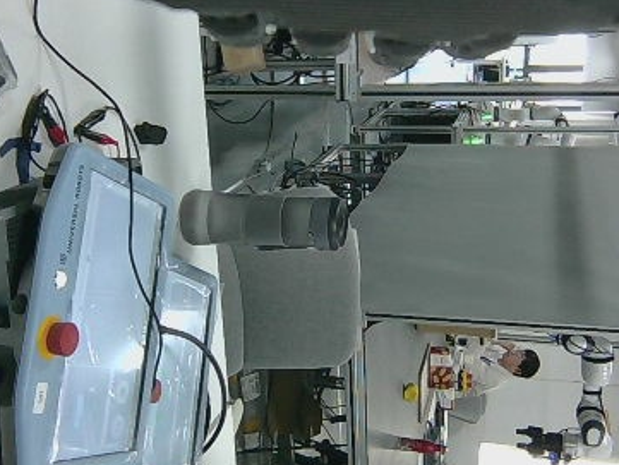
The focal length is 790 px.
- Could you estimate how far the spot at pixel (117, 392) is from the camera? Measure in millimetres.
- Depth: 794mm.
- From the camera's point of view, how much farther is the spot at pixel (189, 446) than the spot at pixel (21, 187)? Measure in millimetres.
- 253mm farther.
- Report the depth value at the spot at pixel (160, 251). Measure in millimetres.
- Its depth is about 874mm.
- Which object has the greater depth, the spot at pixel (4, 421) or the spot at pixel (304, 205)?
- The spot at pixel (304, 205) is deeper.
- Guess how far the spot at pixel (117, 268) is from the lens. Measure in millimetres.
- Approximately 784mm.
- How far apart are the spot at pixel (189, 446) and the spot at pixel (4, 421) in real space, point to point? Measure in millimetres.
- It comes to 353mm.
